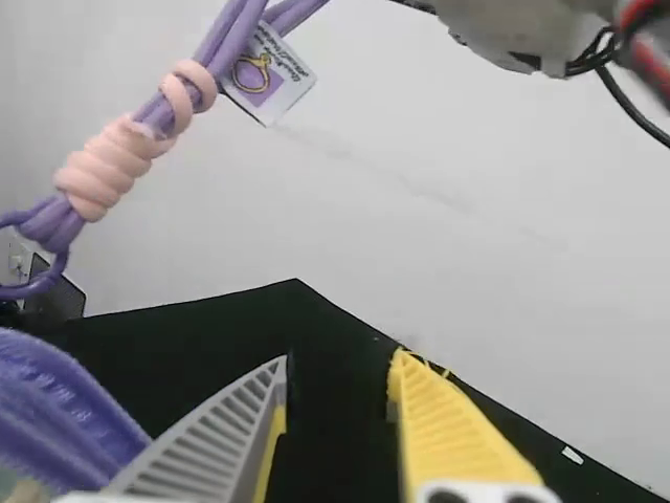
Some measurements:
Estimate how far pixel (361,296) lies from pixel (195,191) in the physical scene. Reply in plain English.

About 42.6 cm apart.

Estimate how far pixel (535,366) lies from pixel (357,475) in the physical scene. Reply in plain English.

About 29.9 cm apart.

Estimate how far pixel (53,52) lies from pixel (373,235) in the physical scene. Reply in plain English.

About 107.9 cm apart.

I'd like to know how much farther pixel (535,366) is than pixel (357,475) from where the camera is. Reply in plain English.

17.8 cm farther.

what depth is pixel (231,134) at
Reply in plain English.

The depth is 87.0 cm.

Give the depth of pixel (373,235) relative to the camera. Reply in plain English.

Pixel (373,235) sits about 70.1 cm away.

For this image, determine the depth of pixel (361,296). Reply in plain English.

Its depth is about 72.1 cm.

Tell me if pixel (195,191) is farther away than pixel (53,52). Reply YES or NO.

NO

